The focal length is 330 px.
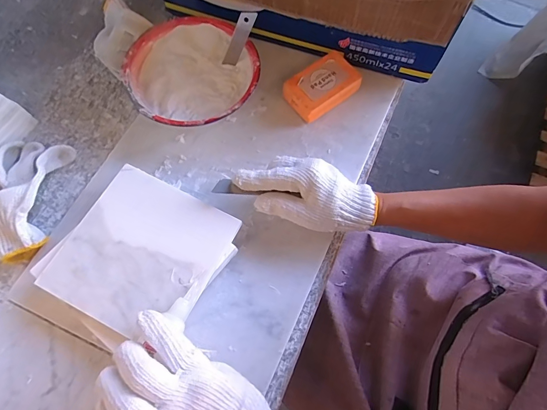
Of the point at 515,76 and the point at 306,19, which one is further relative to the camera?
the point at 515,76

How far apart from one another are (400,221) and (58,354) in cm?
39.3

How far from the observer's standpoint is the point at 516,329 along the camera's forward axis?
31.2 cm

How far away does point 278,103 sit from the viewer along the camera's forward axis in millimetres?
469

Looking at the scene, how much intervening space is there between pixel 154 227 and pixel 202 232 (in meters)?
0.052

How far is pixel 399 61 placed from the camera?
1.447 ft

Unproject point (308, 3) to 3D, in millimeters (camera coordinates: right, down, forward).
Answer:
(43, -247, 403)

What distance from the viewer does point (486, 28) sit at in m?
1.268

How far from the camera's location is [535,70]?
1148 mm

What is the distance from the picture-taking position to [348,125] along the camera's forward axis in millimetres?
447

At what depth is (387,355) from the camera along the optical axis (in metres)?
0.412

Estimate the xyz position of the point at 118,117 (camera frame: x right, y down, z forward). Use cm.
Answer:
(-21.3, -12.2, 47.8)

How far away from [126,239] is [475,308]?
401mm

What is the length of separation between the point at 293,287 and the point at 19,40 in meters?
0.550

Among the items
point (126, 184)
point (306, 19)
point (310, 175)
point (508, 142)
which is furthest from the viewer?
point (508, 142)

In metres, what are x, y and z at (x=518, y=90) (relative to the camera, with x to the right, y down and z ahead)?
(0.969, -0.452, 1.236)

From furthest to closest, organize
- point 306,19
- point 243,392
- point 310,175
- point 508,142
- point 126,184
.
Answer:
point 508,142 → point 306,19 → point 126,184 → point 310,175 → point 243,392

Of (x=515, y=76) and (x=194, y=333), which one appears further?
(x=515, y=76)

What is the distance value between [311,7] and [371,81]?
130 mm

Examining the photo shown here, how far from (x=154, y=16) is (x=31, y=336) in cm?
46.2

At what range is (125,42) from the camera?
0.457m

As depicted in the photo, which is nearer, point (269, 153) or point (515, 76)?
point (269, 153)

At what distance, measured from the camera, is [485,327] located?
32.2 centimetres
